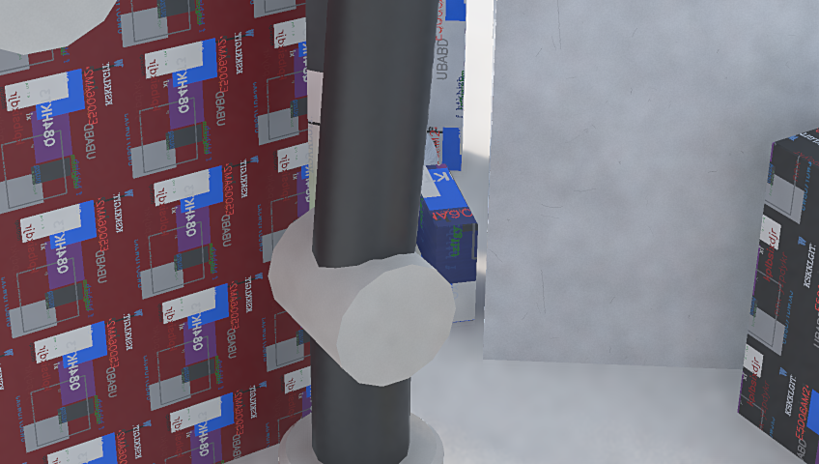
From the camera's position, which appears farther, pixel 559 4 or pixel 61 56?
pixel 559 4

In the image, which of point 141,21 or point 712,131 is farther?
point 712,131

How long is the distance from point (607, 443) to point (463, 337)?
0.434 feet

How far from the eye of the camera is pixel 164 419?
0.912 m

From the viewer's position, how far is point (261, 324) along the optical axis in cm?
92.0

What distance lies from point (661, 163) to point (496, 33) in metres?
0.122

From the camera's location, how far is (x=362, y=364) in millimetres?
833

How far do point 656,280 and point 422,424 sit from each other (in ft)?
0.583

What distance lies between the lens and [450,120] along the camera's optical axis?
1231mm

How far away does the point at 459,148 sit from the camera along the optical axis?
48.89 inches

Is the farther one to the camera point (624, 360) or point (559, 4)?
point (624, 360)

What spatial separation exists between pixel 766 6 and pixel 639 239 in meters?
0.157

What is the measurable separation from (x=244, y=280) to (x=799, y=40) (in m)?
0.325

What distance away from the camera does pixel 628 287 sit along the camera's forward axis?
1.011m

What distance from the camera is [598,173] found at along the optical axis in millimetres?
975

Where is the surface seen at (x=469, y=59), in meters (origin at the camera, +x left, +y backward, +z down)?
(-0.050, -1.427, -0.143)

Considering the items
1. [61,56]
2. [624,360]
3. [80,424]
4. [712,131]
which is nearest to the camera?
[61,56]

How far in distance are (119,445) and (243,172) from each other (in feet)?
0.528

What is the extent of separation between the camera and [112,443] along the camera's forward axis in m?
0.900

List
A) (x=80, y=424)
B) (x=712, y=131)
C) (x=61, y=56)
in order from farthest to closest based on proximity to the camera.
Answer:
1. (x=712, y=131)
2. (x=80, y=424)
3. (x=61, y=56)

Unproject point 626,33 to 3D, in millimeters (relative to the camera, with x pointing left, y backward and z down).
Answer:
(-118, -932, -108)

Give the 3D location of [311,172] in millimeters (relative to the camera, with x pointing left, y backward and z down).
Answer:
(61, -1078, -37)

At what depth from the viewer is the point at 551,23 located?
931 millimetres
